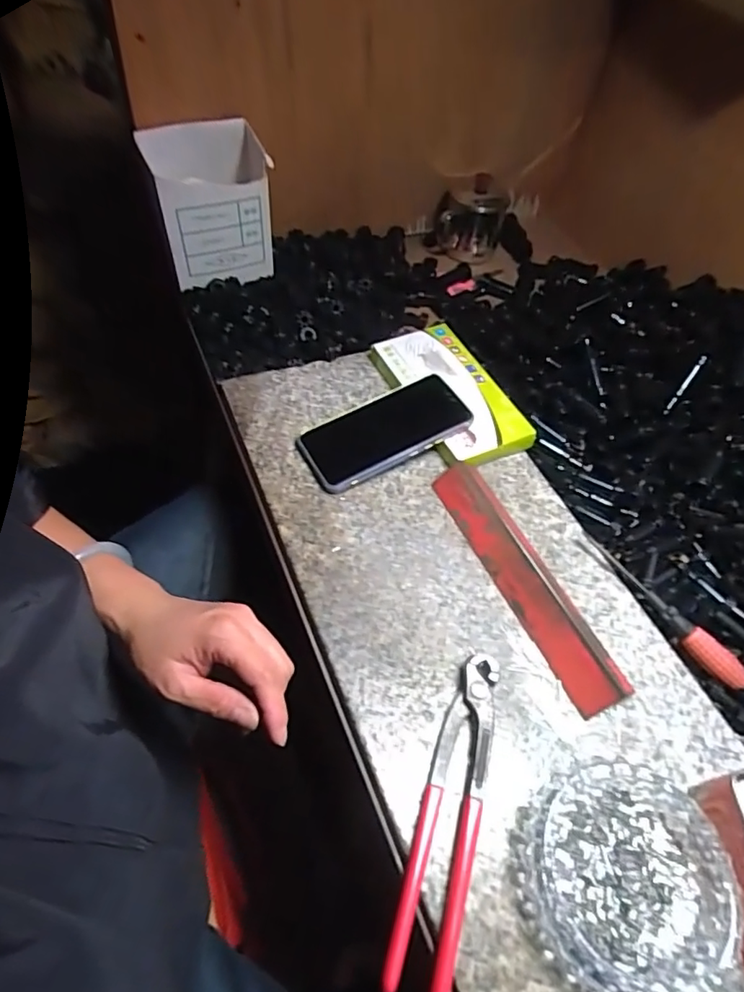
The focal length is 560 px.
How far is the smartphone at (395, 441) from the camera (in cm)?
54.2
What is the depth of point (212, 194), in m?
0.581
